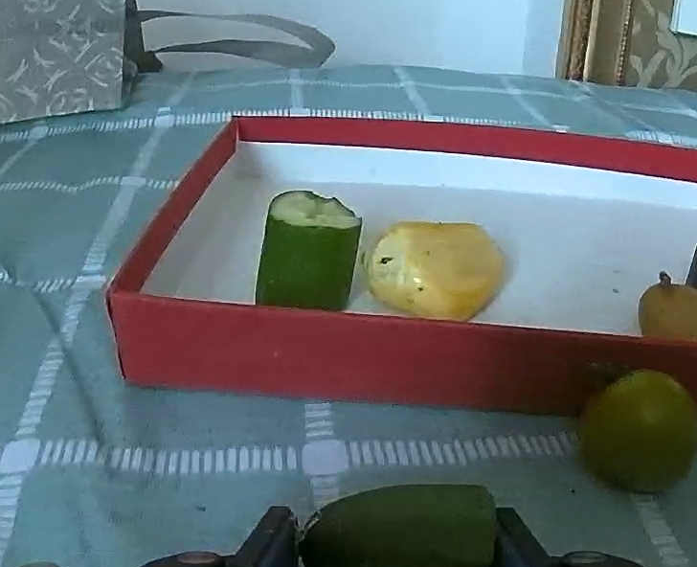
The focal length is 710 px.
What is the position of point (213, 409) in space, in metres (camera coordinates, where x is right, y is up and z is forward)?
(-0.042, -0.038, 0.217)

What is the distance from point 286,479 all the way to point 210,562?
3.70 inches

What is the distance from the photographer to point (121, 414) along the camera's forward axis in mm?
212

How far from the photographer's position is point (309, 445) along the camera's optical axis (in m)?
0.204

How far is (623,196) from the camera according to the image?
1.210 ft

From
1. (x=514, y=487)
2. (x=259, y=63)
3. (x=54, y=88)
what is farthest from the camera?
(x=259, y=63)

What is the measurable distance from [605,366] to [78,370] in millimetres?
170

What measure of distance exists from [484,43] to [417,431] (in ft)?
2.236

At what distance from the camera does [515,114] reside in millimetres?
521

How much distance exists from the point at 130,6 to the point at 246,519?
0.436 meters

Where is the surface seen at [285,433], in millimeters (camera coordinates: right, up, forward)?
(-19, -44, 208)

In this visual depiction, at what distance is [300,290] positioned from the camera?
251 millimetres

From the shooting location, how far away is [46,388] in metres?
0.219

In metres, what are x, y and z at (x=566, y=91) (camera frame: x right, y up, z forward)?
(0.192, 0.175, 0.609)

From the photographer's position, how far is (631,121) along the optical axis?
21.23 inches

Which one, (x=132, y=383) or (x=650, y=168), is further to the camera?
(x=650, y=168)

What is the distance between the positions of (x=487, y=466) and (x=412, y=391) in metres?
0.034

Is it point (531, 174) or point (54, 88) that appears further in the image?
point (54, 88)

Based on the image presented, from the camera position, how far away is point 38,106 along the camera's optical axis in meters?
0.452

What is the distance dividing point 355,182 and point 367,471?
206mm

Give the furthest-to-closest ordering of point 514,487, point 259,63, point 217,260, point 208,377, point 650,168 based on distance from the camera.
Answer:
point 259,63 > point 650,168 > point 217,260 > point 208,377 > point 514,487

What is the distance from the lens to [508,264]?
301 millimetres

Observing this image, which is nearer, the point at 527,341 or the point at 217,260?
the point at 527,341
